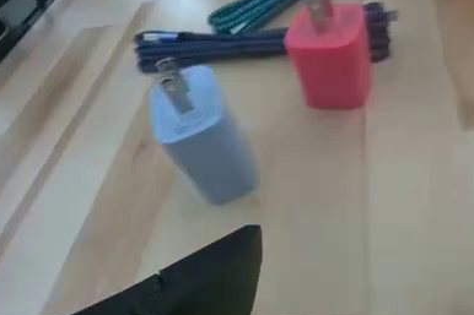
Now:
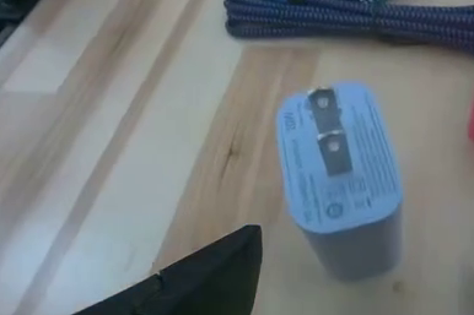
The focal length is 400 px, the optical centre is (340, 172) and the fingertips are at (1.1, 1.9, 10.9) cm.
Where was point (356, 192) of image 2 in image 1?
[195, 118]
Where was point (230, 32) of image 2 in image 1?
[141, 70]
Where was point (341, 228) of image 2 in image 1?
[184, 137]
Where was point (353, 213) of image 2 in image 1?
[192, 129]
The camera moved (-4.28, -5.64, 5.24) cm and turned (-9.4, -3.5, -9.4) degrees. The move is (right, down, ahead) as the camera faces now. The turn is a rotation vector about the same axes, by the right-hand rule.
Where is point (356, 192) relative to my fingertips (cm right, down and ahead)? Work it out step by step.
Same point in image 1: (195, 118)
Lens distortion: small
Without the rotation = (195, 118) rotated by (9.4, 3.5, 9.4) degrees = (233, 29)
Parallax in y = 29 − 192 = -163 px
Pixels from centre = 29 − 172 = -143 px
Depth = (focal length × move down − pixels from centre × move ahead) ÷ parallax = (400 × (-5.64) − (-143) × 5.24) ÷ (-163) = (-2256 − (-749.32)) ÷ (-163) = -1506.68 ÷ (-163) = 9.2 cm
Right of the camera = (x − centre x) × depth ÷ focal length = (356 − 340) × 9.2 ÷ 400 = 0.4 cm
Down from the camera = (y − centre y) × depth ÷ focal length = (192 − 172) × 9.2 ÷ 400 = 0.5 cm
From the fingertips = (right, down, depth) − fingertips = (0.4, 0.5, 9.2) − (1.1, 1.9, 10.9) = (-0.7, -1.4, -1.7) cm
Is that point where the fingertips would close? no
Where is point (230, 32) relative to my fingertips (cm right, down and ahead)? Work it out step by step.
Same point in image 1: (141, 70)
Lens distortion: small
Without the rotation = (141, 70) rotated by (9.4, 3.5, 9.4) degrees = (184, -31)
Parallax in y = -31 − 32 = -63 px
Pixels from centre = -31 − 172 = -203 px
Depth = (focal length × move down − pixels from centre × move ahead) ÷ parallax = (400 × (-5.64) − (-203) × 5.24) ÷ (-63) = (-2256 − (-1063.72)) ÷ (-63) = -1192.28 ÷ (-63) = 18.9 cm
Right of the camera = (x − centre x) × depth ÷ focal length = (230 − 340) × 18.9 ÷ 400 = -5.2 cm
Down from the camera = (y − centre y) × depth ÷ focal length = (32 − 172) × 18.9 ÷ 400 = -6.6 cm
From the fingertips = (right, down, depth) − fingertips = (-5.2, -6.6, 18.9) − (1.1, 1.9, 10.9) = (-6.3, -8.5, 8.0) cm
Is that point where the fingertips would close? no
